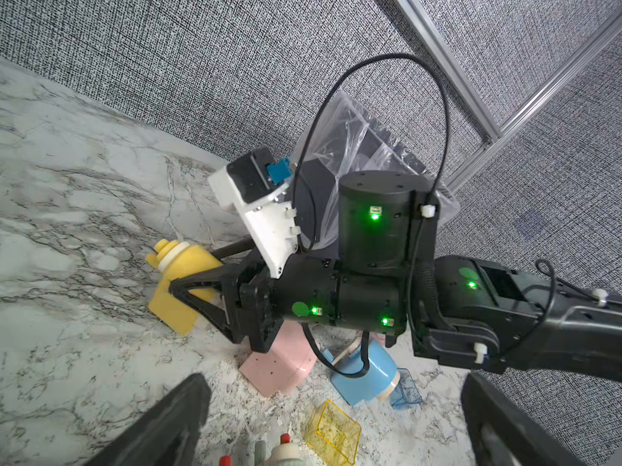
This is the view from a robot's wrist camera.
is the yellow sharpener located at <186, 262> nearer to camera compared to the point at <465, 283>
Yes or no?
No.
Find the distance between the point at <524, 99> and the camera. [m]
Around 0.743 m.
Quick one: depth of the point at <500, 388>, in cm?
Around 65.2 cm.
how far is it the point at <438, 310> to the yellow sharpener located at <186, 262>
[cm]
Around 21.8 cm.
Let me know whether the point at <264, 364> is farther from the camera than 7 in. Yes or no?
Yes.
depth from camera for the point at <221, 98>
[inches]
Around 22.5 in.
